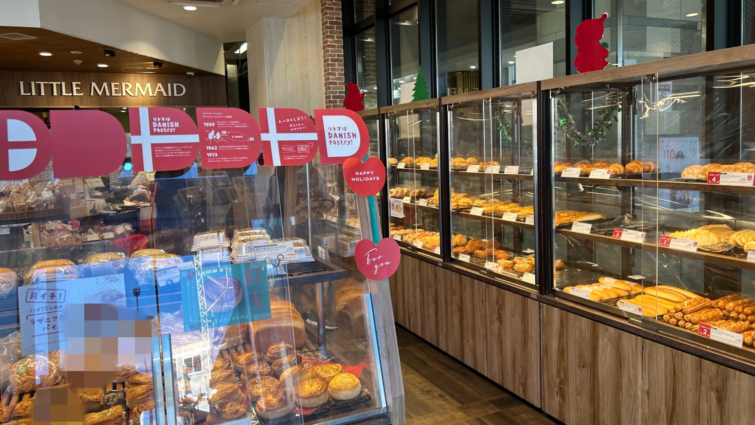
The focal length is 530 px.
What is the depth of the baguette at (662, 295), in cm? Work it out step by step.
Opposite edges: (644, 288), (686, 299)
Physical size ≈ 21.7 cm
Apparent size = √((686 - 644)² + (299 - 288)²) = 43 px
Distance = focal length · physical size / apparent size = 530 · 21.7 / 43 = 267.5 cm
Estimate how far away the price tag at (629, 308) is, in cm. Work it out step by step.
Opposite edges: (617, 303), (642, 311)
Physical size ≈ 13.6 cm
Apparent size = √((642 - 617)² + (311 - 303)²) = 26 px
Distance = focal length · physical size / apparent size = 530 · 13.6 / 26 = 277.2 cm
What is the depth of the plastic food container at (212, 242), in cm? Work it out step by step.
Opposite edges: (191, 246), (229, 242)
Physical size ≈ 13.3 cm
Apparent size = √((229 - 191)² + (246 - 242)²) = 38 px
Distance = focal length · physical size / apparent size = 530 · 13.3 / 38 = 185.5 cm
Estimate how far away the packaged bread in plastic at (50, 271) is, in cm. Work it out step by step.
Opposite edges: (23, 276), (75, 269)
Physical size ≈ 16.4 cm
Apparent size = √((75 - 23)² + (276 - 269)²) = 52 px
Distance = focal length · physical size / apparent size = 530 · 16.4 / 52 = 167.2 cm
